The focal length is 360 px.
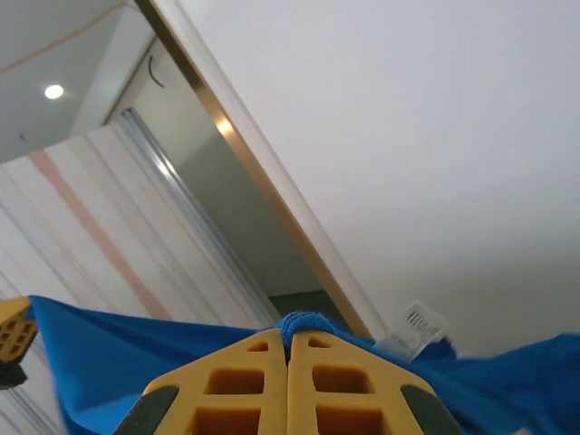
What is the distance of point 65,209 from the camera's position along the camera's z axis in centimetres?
81.3

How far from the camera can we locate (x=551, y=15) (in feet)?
1.49

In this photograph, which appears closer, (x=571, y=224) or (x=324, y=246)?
(x=571, y=224)

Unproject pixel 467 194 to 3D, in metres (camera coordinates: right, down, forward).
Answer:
(0.320, -0.037, 0.634)

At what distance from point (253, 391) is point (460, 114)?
0.61 metres

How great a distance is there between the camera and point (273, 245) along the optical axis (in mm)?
3451

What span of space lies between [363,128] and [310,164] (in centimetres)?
16.2

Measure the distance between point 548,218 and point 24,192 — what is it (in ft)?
3.34

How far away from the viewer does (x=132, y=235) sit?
35.29 inches

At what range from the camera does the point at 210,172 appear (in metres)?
3.34

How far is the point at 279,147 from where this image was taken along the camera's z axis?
82.9cm

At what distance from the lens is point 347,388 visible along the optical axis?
7.3 centimetres

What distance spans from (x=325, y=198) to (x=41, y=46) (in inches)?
99.86

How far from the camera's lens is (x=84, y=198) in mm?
844

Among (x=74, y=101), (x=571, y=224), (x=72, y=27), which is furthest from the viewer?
(x=74, y=101)

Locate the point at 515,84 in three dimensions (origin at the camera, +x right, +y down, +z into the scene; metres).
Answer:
(0.329, -0.189, 0.512)

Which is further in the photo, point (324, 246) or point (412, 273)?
point (324, 246)
